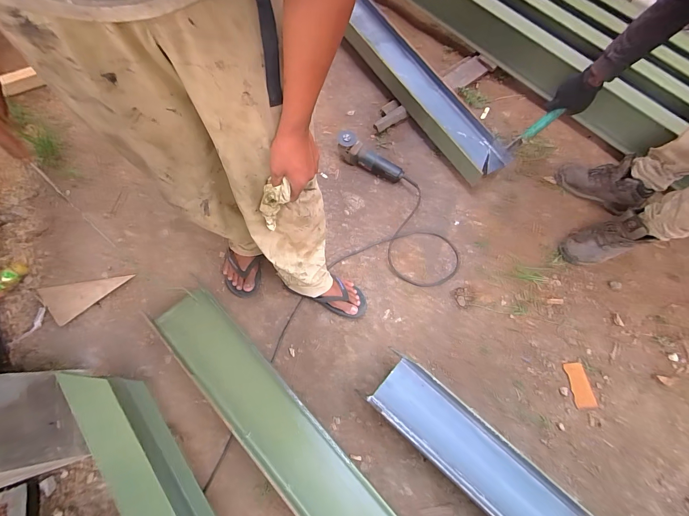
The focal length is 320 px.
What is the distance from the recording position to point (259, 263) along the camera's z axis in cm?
103.5

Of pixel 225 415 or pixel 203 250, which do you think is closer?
pixel 225 415

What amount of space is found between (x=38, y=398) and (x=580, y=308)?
4.926 feet

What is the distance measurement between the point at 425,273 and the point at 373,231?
8.67 inches

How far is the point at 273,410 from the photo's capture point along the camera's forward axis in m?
0.784

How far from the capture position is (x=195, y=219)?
0.718 m

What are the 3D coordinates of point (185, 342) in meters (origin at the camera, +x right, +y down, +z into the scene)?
(-0.387, 0.205, 0.790)

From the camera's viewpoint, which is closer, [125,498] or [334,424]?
[125,498]

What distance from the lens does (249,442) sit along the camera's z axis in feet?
2.473

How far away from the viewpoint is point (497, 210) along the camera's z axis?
119.8cm

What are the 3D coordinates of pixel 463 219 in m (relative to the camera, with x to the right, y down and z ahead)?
(0.418, -0.134, 1.140)

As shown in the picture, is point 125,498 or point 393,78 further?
point 393,78

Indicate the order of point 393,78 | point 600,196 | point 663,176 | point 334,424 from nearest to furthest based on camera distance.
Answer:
point 334,424
point 663,176
point 600,196
point 393,78

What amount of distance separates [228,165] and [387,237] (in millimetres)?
616

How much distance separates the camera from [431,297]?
1.035 m

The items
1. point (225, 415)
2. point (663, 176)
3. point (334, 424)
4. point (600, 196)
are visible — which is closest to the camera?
point (225, 415)

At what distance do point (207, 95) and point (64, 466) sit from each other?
96.0 centimetres

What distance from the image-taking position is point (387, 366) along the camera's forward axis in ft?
3.113

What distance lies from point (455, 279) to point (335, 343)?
0.443 meters

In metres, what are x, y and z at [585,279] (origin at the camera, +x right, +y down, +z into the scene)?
(0.830, 0.073, 1.120)

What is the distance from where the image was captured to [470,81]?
1349 mm

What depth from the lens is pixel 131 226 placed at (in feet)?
3.575

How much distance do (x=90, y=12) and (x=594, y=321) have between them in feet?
4.556
